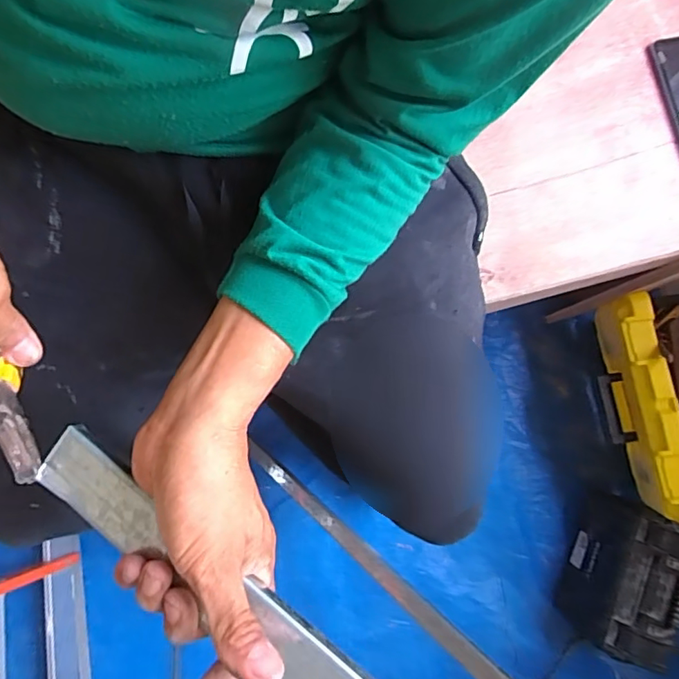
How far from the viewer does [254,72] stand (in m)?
0.29

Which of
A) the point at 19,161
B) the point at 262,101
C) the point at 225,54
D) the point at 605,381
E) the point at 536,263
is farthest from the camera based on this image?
the point at 605,381

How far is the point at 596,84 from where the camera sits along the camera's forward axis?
1.811 feet

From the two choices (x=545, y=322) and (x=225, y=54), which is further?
(x=545, y=322)

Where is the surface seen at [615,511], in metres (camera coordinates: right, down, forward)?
(0.520, 0.320, 1.011)

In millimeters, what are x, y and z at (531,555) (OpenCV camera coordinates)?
(399, 445, 1119)

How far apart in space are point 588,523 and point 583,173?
803 millimetres

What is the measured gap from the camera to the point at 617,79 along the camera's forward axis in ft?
1.80

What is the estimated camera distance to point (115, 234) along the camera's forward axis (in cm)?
40.6

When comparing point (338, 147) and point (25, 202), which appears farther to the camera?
point (25, 202)

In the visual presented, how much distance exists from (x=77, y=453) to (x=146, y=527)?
0.06m

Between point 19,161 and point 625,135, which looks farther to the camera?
point 625,135

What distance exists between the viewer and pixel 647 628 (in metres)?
0.89

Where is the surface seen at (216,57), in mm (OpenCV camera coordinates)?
(-68, -155, 269)

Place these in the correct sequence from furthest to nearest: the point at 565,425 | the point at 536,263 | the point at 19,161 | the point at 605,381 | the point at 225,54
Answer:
the point at 565,425 → the point at 605,381 → the point at 536,263 → the point at 19,161 → the point at 225,54

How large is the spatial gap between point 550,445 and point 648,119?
77.8 cm

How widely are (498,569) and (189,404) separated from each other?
1.02 m

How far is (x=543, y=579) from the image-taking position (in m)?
1.12

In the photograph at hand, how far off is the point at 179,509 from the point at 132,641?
3.527 feet

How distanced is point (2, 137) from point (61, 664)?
43.62 inches

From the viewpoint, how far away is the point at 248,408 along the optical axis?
0.30 metres

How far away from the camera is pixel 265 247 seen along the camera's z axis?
12.33 inches

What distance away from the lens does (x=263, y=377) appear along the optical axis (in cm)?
30.4
